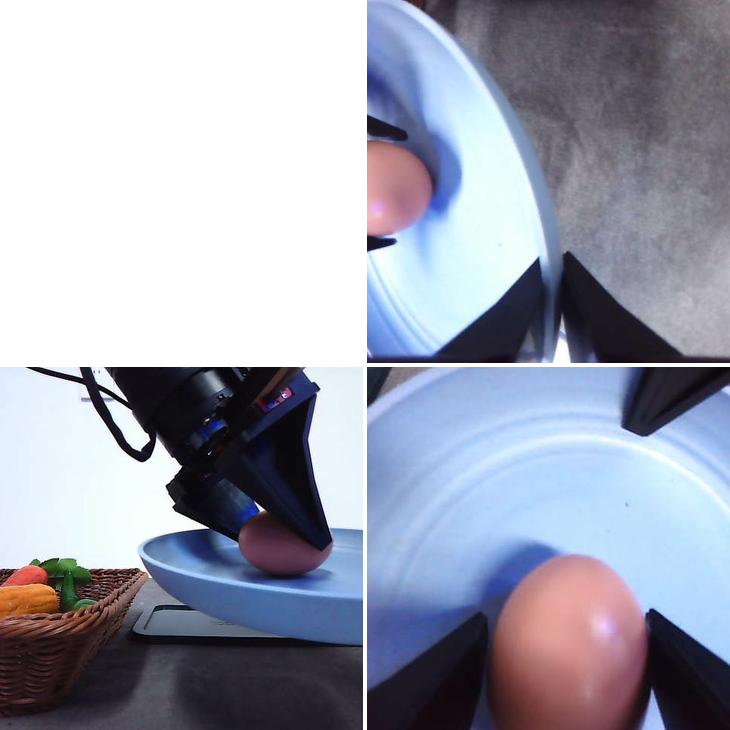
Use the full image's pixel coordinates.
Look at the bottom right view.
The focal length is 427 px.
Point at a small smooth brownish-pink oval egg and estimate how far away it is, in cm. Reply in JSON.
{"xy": [569, 648], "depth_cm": 9.5}
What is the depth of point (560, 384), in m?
0.142
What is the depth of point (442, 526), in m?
0.139
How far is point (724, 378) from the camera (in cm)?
11.7
